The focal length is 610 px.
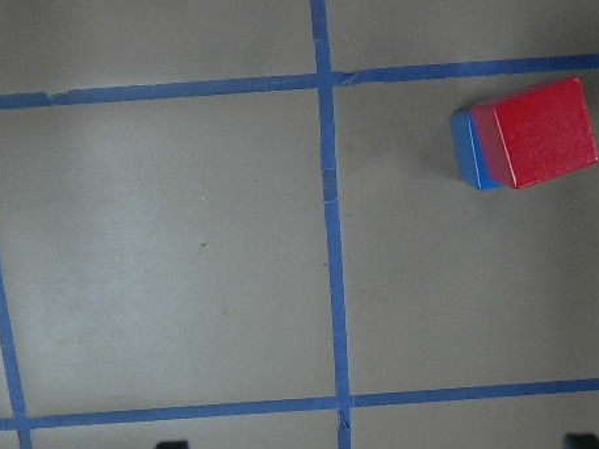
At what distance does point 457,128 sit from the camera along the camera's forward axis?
400mm

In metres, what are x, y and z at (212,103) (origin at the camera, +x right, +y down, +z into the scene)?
(-0.060, -0.083, 0.424)

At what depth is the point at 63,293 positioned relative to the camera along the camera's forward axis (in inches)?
17.82

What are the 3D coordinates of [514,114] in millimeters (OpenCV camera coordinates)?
(119, -61, 333)

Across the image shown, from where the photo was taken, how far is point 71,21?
0.417 meters

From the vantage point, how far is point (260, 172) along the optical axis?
0.432m

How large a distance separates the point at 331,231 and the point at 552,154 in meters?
0.163

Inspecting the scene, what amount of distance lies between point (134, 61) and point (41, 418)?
0.907 feet

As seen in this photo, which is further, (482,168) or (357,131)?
(357,131)

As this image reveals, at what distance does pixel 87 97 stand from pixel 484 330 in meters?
0.328

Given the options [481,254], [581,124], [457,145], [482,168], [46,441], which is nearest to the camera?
[581,124]

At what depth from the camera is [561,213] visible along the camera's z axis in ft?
1.414

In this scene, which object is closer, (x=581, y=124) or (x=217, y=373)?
(x=581, y=124)

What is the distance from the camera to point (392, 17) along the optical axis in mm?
410

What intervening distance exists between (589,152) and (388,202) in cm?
14.2

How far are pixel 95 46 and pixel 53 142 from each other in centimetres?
7.2

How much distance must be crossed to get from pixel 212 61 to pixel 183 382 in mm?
236

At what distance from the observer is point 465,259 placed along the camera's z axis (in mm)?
439

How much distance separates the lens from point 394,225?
0.436 meters

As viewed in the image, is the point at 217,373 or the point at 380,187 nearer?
the point at 380,187

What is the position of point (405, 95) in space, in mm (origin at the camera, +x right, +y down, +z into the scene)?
(73, -89, 419)

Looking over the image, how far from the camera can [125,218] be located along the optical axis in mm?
441

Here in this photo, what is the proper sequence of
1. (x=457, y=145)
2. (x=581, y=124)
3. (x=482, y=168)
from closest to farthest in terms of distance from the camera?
(x=581, y=124), (x=482, y=168), (x=457, y=145)
